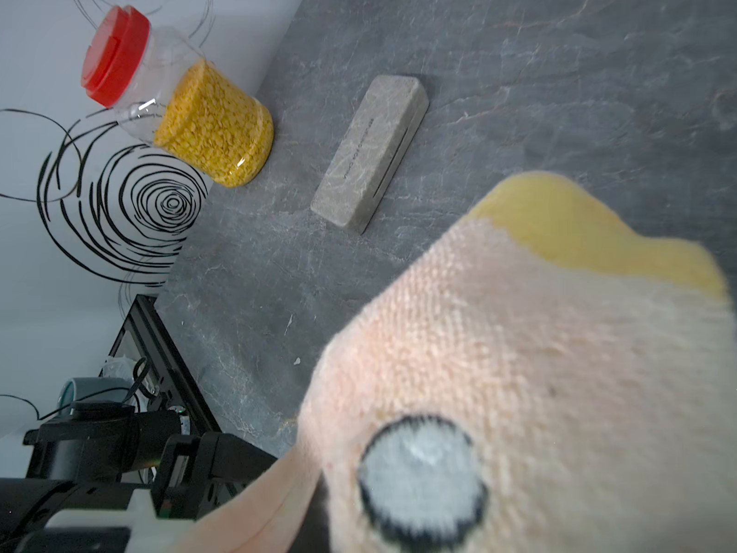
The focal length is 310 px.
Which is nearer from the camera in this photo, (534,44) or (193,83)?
(534,44)

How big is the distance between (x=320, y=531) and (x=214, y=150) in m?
0.47

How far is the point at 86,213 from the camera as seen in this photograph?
20.22 inches

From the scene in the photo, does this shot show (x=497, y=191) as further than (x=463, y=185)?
No

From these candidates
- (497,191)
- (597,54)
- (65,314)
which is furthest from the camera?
(65,314)

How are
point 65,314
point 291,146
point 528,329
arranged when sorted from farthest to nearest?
point 65,314 > point 291,146 > point 528,329

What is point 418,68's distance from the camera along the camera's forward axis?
0.36 meters

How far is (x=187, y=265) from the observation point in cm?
54.3

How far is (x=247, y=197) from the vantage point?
491 millimetres

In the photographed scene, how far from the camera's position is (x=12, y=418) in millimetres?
557

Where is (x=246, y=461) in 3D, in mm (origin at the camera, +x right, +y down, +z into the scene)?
(-70, 98, 177)

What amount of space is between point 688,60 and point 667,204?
0.340 feet

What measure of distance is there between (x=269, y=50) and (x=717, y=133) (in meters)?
0.65

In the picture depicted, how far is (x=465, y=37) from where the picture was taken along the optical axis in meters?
0.33

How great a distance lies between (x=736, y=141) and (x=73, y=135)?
741 mm

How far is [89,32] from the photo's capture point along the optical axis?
1.434 feet

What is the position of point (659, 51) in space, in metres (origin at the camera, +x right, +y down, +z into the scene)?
(0.219, -0.158, 0.230)

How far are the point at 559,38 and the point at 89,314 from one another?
2.612ft

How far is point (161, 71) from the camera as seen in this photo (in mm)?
365

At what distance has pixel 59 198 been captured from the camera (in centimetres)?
48.4

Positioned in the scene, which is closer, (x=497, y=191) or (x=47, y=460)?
(x=497, y=191)

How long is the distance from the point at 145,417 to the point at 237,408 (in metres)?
0.12

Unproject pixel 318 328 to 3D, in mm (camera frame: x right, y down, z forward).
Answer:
(-57, 55, 349)
